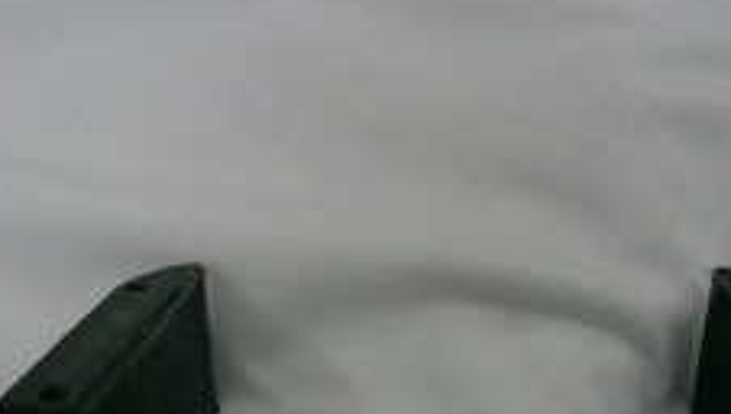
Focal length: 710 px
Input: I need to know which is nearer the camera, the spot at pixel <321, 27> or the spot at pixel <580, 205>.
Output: The spot at pixel <580, 205>.
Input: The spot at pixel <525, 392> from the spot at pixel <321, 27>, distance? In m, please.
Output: About 0.070 metres.
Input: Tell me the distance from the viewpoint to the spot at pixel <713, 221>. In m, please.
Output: About 0.100 metres.
